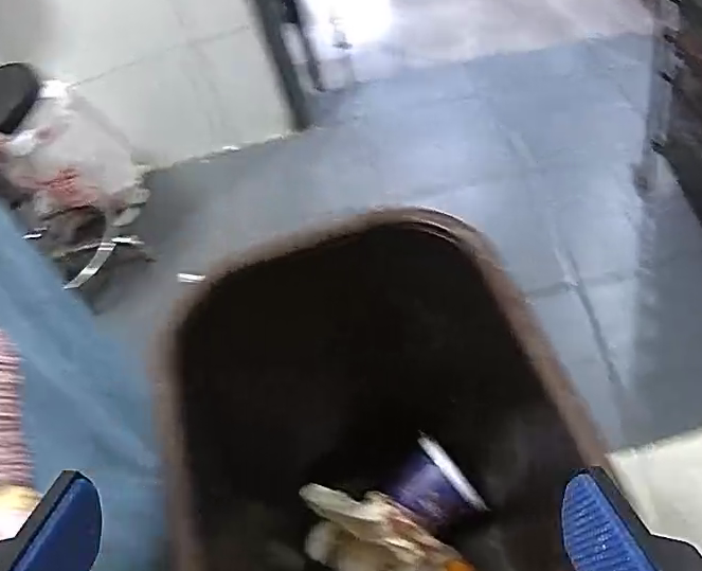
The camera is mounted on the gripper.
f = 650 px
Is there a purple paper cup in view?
yes
